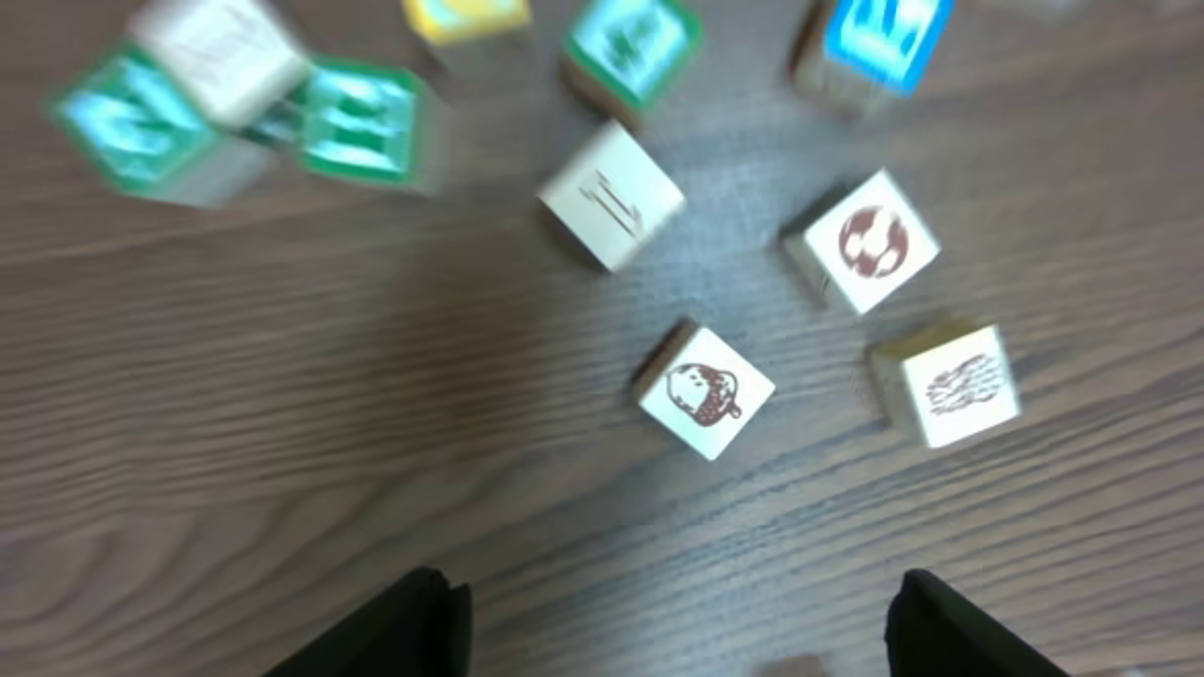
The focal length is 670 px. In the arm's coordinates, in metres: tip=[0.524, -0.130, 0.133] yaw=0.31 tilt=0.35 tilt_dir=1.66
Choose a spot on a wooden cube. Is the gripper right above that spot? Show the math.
Wooden cube: pixel (610, 195)
Where the gripper would land: (621, 422)
Gap right in the picture ≈ -0.004 m
Gap up in the picture ≈ 0.072 m
Picture right, in the arm's axes = (cos(yaw), sin(yaw)) = (cos(0.31), sin(0.31)) = (0.952, 0.305)
Picture up, in the arm's axes = (-sin(yaw), cos(yaw)) = (-0.305, 0.952)
Move = gap right * picture right + gap up * picture up = -0.004 * (0.952, 0.305) + 0.072 * (-0.305, 0.952) = (-0.026, 0.067) m
Target = tip + move = (0.524, -0.130) + (-0.026, 0.067) = (0.498, -0.063) m
Distance to move = sqrt((-0.026)^2 + 0.067^2) = 0.072 m
Lined up (within 0.02 m)? 0.072 >= 0.02, so no
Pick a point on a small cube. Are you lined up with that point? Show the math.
Small cube: pixel (702, 390)
Where the gripper would land: (621, 422)
Gap right in the picture ≈ 0.023 m
Gap up in the picture ≈ 0.016 m
Picture right, in the arm's axes = (cos(yaw), sin(yaw)) = (cos(0.31), sin(0.31)) = (0.952, 0.305)
Picture up, in the arm's axes = (-sin(yaw), cos(yaw)) = (-0.305, 0.952)
Move = gap right * picture right + gap up * picture up = 0.023 * (0.952, 0.305) + 0.016 * (-0.305, 0.952) = (0.017, 0.022) m
Target = tip + move = (0.524, -0.130) + (0.017, 0.022) = (0.541, -0.108) m
Distance to move = sqrt(0.017^2 + 0.022^2) = 0.028 m
Lined up (within 0.02 m)? 0.028 >= 0.02, so no
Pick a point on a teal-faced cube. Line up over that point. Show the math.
Teal-faced cube: pixel (370, 136)
Where the gripper would land: (621, 422)
Gap right in the picture ≈ -0.070 m
Gap up in the picture ≈ 0.086 m
Picture right, in the arm's axes = (cos(yaw), sin(yaw)) = (cos(0.31), sin(0.31)) = (0.952, 0.305)
Picture up, in the arm's axes = (-sin(yaw), cos(yaw)) = (-0.305, 0.952)
Move = gap right * picture right + gap up * picture up = -0.070 * (0.952, 0.305) + 0.086 * (-0.305, 0.952) = (-0.093, 0.061) m
Target = tip + move = (0.524, -0.130) + (-0.093, 0.061) = (0.431, -0.069) m
Distance to move = sqrt((-0.093)^2 + 0.061^2) = 0.111 m
Lined up to begin with (within 0.02 m)? 0.111 >= 0.02, so no
